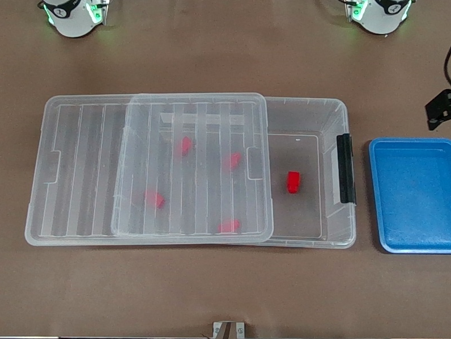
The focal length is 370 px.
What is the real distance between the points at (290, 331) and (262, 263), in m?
0.180
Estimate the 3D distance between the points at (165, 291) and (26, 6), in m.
1.114
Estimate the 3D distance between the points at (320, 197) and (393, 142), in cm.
28.4
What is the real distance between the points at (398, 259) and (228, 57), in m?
0.800
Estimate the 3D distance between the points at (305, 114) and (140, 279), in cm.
69.0
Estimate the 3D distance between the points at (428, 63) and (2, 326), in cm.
149.5
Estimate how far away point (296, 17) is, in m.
1.323
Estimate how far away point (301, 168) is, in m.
1.117
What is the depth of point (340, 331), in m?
0.961
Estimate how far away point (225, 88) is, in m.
1.226
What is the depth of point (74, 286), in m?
1.014
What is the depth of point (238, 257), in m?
1.033
